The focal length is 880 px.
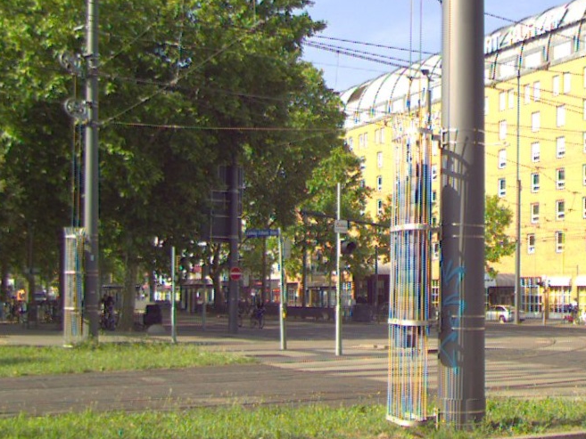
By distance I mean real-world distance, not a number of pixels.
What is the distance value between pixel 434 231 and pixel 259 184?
61.1 metres

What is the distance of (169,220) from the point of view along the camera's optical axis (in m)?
40.6

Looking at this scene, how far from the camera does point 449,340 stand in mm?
8571

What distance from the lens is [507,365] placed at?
1896cm

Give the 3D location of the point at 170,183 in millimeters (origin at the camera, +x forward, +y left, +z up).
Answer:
(42058, 5600, 1560)

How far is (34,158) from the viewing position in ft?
135

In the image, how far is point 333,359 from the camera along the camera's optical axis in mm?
20488

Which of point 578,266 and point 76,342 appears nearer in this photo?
point 76,342

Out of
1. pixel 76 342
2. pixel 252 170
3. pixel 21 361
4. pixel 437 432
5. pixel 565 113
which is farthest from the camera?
pixel 565 113

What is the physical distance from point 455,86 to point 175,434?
14.1 ft

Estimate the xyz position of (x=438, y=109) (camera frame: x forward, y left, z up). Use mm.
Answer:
(8951, -1493, 1081)

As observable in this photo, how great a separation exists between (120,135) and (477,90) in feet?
95.7

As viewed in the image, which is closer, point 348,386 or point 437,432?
point 437,432

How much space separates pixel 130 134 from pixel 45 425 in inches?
1311

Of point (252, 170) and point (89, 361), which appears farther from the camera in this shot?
point (252, 170)

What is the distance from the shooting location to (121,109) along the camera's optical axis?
3432cm

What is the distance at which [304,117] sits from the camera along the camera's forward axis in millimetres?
65224

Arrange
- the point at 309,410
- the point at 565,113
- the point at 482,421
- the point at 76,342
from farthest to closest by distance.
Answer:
1. the point at 565,113
2. the point at 76,342
3. the point at 309,410
4. the point at 482,421

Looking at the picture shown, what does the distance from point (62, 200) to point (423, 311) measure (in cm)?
3649

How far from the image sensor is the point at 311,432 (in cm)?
815

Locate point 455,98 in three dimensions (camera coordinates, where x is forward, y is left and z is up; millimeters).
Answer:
(8776, -1637, 1169)

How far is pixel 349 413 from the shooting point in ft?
34.1

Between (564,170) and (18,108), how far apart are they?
55470 millimetres
